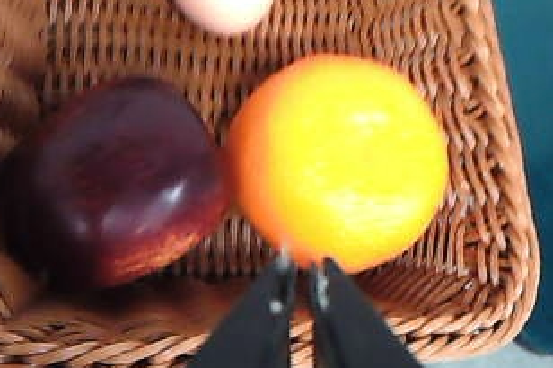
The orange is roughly 7.3 centimeters across.
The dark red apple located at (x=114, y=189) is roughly 6.8 centimeters across.
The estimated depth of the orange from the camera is 26.1 centimeters.
